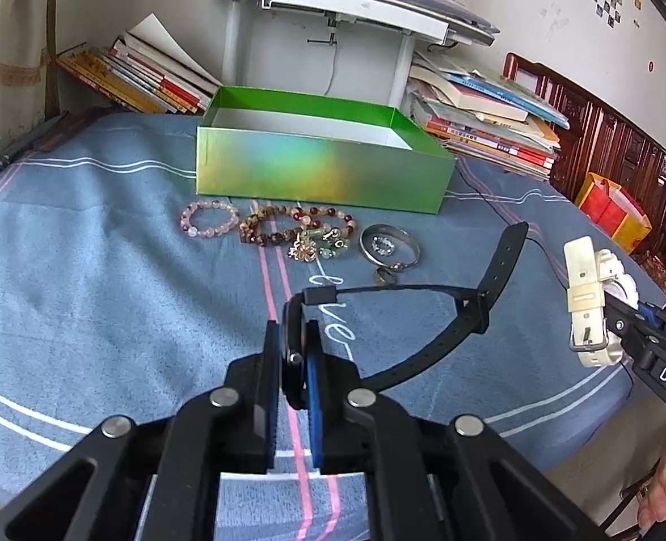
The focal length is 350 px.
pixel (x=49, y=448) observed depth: 12 cm.
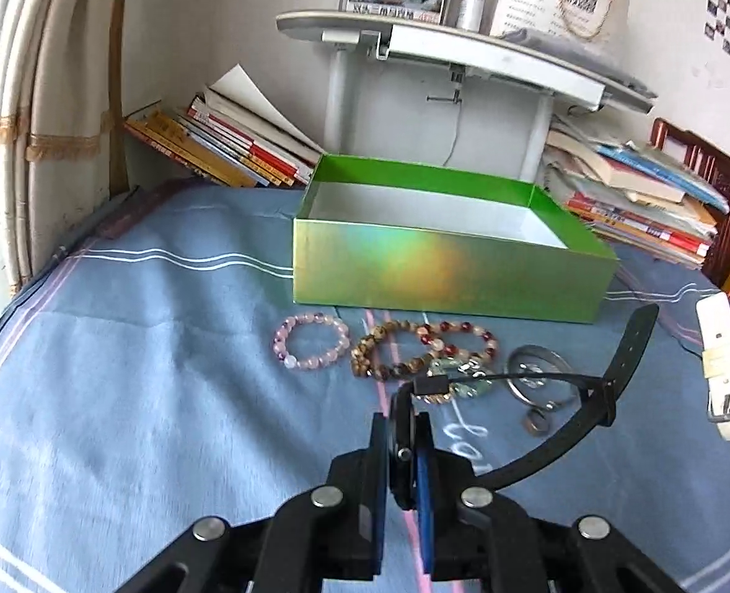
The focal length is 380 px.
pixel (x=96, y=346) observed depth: 24 cm.
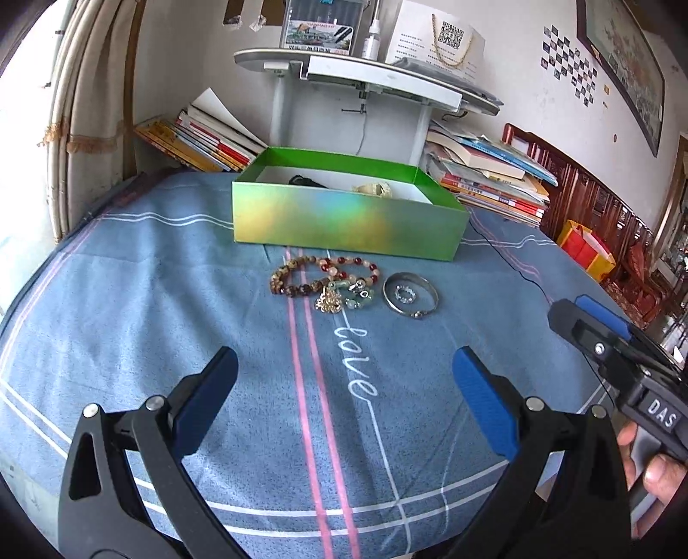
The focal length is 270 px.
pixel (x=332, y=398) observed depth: 16 cm.
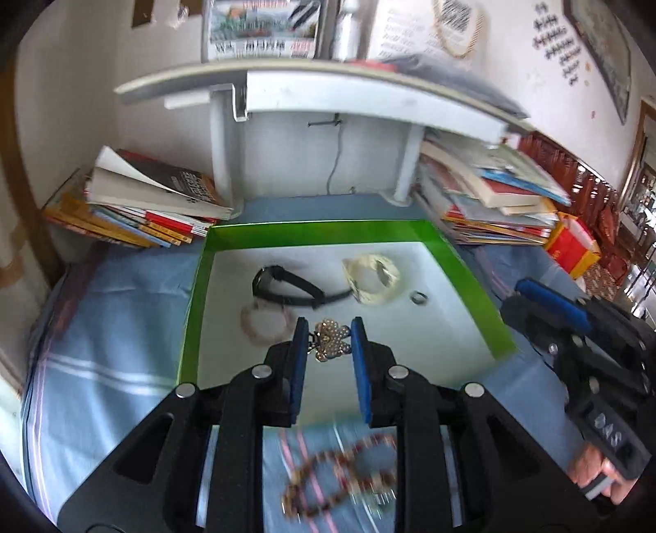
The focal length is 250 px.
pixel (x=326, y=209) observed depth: 46 cm.
